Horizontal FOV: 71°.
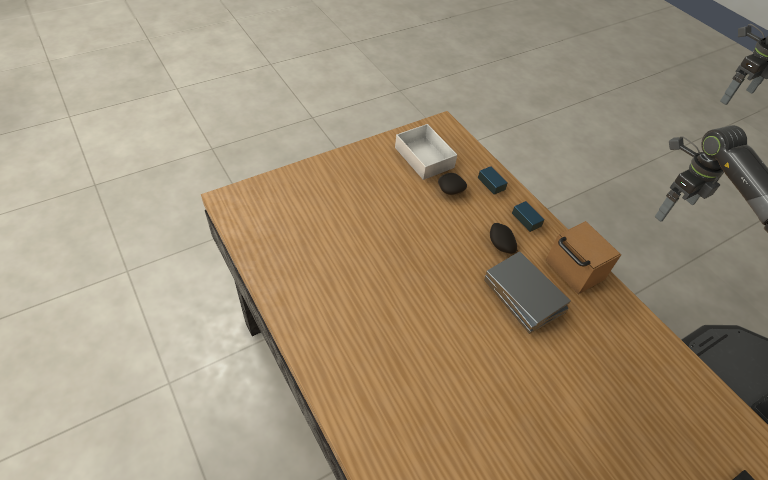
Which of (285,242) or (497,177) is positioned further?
(497,177)

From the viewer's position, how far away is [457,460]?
121.7 centimetres

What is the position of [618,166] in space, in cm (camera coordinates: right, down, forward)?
(132.3, -41.5, 302.9)

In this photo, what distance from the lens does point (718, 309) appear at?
2451 millimetres

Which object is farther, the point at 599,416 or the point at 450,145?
the point at 450,145

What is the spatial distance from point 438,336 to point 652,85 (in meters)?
2.991

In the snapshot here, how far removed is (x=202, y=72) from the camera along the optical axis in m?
3.325

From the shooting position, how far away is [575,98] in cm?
341.4

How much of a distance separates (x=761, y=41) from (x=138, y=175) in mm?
2614

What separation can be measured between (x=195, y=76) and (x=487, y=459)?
2914 mm

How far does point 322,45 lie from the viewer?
3604 millimetres

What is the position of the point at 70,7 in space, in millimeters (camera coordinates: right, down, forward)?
(-2157, -1599, 3694)

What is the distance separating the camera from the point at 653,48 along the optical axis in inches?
152.16

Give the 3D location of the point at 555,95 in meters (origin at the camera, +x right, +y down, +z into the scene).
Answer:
(1.092, -0.920, 3.420)

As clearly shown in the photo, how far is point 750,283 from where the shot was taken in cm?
255.9

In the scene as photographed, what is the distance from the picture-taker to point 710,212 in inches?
112.00

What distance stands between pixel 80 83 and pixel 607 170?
3.097 metres

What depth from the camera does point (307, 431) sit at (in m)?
1.980

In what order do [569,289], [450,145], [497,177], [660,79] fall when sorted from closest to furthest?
1. [569,289]
2. [497,177]
3. [450,145]
4. [660,79]

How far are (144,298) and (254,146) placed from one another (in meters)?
1.045

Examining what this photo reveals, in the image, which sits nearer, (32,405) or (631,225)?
(32,405)

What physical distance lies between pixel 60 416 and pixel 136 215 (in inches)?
38.54

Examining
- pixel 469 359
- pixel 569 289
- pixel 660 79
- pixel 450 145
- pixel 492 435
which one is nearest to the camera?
pixel 492 435
